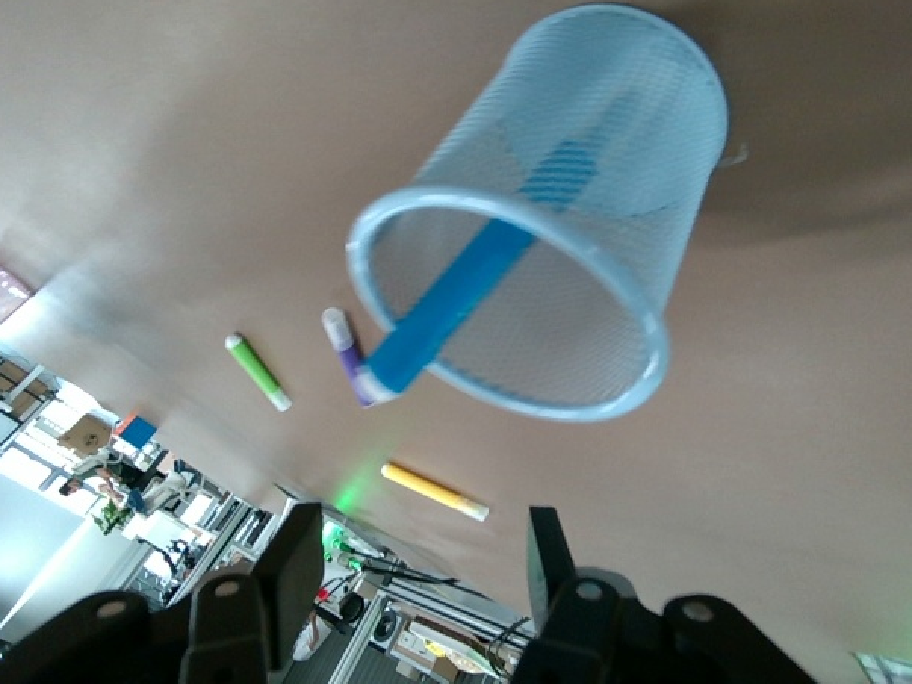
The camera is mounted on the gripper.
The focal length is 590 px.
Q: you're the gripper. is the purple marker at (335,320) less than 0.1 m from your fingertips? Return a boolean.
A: False
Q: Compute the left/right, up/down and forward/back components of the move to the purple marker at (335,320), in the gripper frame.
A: Left 0.083 m, up 0.032 m, forward 0.265 m
